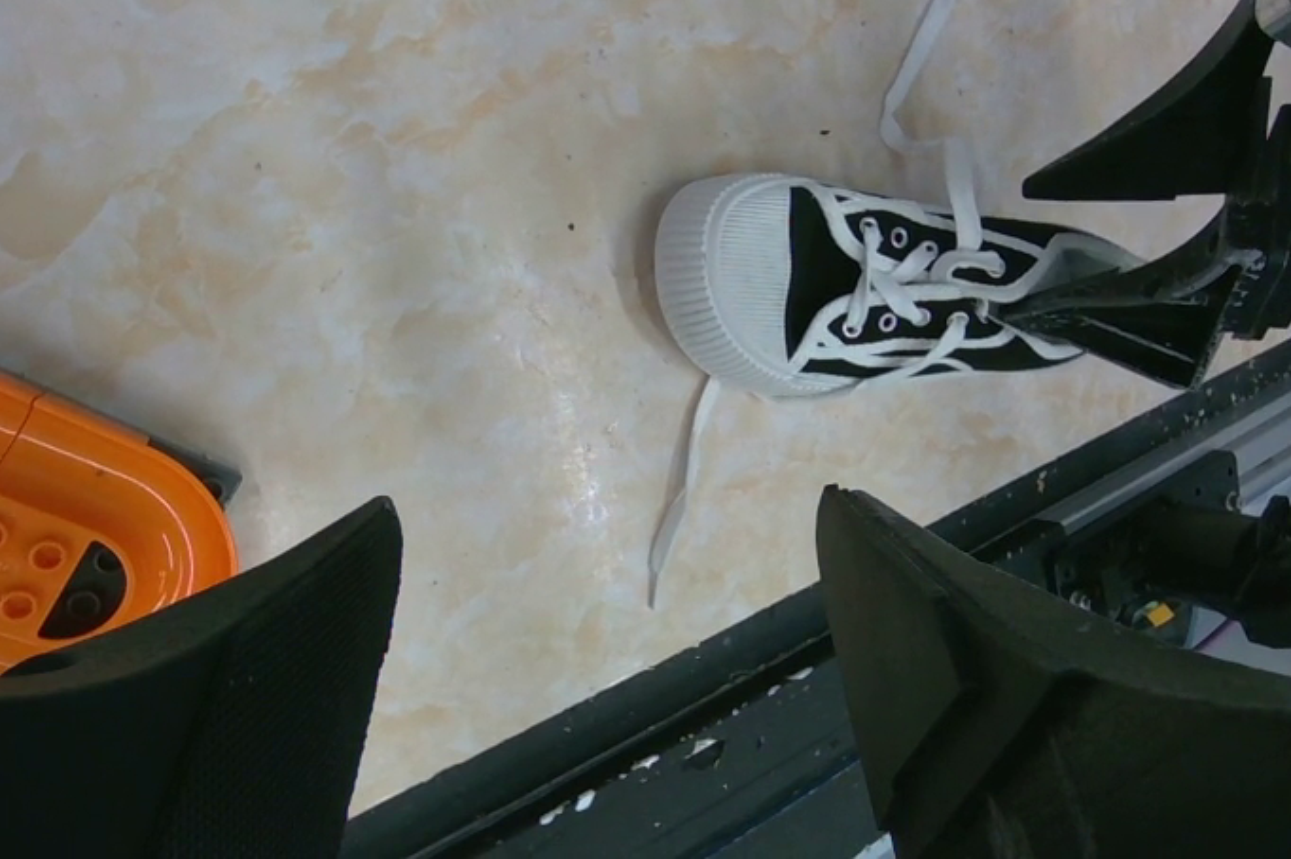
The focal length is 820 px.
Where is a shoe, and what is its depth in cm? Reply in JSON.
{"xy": [826, 296], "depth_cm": 34.3}
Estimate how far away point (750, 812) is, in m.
0.406
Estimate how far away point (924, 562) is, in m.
0.112
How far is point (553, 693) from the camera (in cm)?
35.3
